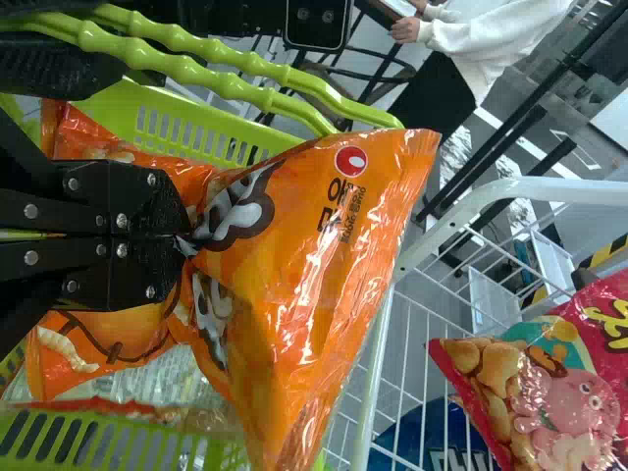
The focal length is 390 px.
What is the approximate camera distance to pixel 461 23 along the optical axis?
140.7cm

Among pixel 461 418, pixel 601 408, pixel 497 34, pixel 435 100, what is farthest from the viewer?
pixel 435 100

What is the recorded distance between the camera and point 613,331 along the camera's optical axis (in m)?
0.33

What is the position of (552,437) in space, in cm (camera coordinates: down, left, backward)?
(16.2, -18.6, -30.3)

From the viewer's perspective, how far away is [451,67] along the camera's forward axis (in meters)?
1.52

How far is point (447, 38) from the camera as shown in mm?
1388

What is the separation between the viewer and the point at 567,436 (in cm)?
30.1

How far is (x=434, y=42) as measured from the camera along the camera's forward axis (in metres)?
1.41

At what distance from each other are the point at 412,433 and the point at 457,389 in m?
0.10

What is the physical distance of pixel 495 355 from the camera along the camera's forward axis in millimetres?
345

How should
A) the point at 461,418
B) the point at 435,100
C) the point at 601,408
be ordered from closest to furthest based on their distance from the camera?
the point at 601,408 < the point at 461,418 < the point at 435,100

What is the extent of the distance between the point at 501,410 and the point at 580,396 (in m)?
0.06

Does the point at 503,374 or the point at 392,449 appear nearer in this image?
the point at 503,374

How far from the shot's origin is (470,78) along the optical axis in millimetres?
1497

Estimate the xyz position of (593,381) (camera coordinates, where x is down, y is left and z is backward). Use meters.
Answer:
(0.121, -0.224, -0.313)

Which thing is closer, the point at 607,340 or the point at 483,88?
the point at 607,340

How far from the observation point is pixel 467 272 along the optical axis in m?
2.42

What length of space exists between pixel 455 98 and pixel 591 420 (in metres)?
1.50

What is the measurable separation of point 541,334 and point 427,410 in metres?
0.15

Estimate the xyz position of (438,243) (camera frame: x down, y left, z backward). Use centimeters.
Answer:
(1.0, -11.7, -37.7)

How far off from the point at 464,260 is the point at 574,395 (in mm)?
2334

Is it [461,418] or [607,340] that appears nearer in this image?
[607,340]

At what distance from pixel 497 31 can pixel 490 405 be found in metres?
1.43
